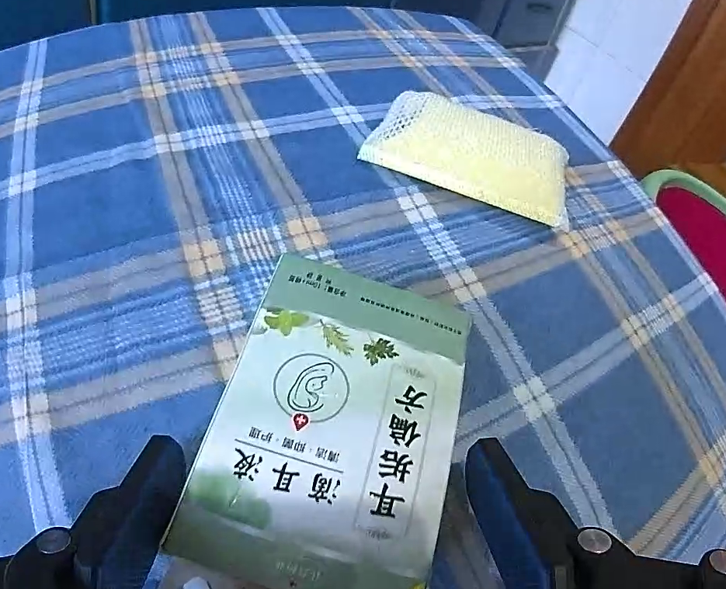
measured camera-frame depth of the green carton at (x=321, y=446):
0.102 m.
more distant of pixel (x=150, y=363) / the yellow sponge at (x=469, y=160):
The yellow sponge at (x=469, y=160).
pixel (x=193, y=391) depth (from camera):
0.129 m.
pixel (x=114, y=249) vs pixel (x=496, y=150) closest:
Pixel (x=114, y=249).
